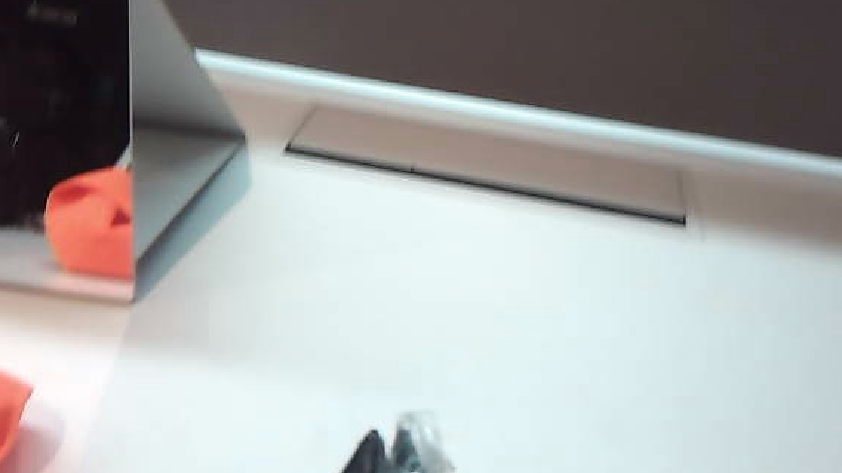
[request] teleop here, will the cloth at (88, 215) fit between the pads at 2.5cm open?
[reply] no
